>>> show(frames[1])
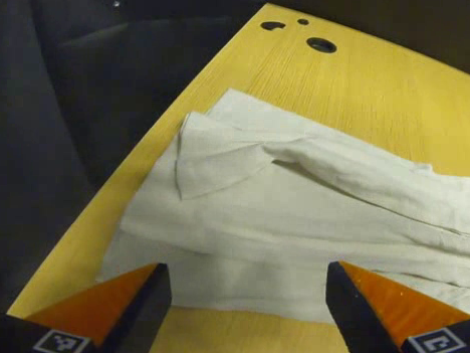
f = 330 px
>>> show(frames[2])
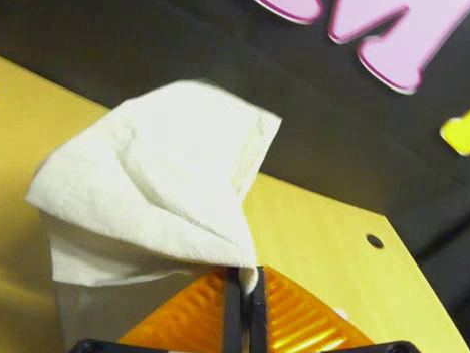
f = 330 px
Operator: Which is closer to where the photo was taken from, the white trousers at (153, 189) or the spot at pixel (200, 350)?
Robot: The spot at pixel (200, 350).
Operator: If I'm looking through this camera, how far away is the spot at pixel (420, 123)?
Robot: ~21.2 in.
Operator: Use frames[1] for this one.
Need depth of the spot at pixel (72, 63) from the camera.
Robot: ~21.2 in.
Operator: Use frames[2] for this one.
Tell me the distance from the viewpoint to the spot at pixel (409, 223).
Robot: ~33.0 in.
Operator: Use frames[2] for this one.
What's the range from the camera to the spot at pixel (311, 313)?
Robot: ~4.0 in.
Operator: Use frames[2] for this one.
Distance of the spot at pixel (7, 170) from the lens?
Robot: ~13.3 in.
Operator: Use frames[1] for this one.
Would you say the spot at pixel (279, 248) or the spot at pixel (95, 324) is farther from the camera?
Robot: The spot at pixel (279, 248).
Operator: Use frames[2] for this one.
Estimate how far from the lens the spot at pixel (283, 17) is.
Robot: ~15.4 in.
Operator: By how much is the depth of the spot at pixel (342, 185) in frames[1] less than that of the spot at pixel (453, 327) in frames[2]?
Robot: 9.0 in.
